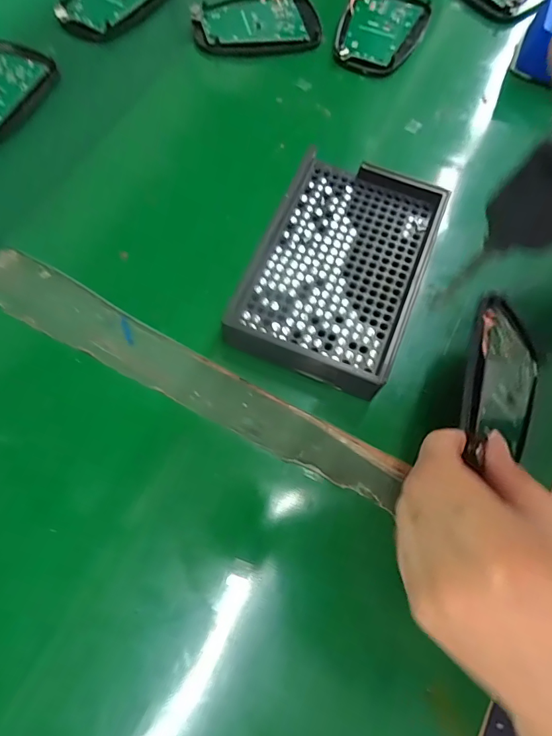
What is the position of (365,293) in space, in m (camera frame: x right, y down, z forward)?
(0.050, -0.041, 0.253)

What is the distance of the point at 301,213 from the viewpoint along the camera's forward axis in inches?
10.74

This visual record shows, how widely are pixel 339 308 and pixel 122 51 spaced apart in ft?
0.902

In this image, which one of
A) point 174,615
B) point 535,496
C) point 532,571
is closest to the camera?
point 532,571

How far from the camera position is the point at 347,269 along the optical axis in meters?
0.259

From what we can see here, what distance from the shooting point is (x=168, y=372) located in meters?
0.237

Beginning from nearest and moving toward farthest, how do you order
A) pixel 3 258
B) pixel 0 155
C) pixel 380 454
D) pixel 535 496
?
1. pixel 535 496
2. pixel 380 454
3. pixel 3 258
4. pixel 0 155

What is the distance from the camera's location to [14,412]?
0.407 metres

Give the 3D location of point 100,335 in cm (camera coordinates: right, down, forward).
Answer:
(-10.1, -1.8, 24.4)

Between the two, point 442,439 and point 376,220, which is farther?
point 376,220

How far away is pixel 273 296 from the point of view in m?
0.248

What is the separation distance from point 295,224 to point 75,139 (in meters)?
0.194

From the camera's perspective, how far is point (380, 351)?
9.39 inches

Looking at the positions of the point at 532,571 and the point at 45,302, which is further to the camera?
the point at 45,302

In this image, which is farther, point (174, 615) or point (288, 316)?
point (174, 615)

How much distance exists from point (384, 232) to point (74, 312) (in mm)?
189

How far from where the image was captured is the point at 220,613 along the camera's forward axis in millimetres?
459

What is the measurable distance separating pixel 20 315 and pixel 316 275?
0.563ft

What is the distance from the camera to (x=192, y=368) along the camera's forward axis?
24.0 centimetres

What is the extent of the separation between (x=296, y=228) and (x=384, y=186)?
0.064 meters

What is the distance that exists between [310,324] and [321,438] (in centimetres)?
6.3

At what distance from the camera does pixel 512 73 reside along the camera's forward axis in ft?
1.176

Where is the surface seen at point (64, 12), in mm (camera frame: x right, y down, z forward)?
(-161, -268, 339)
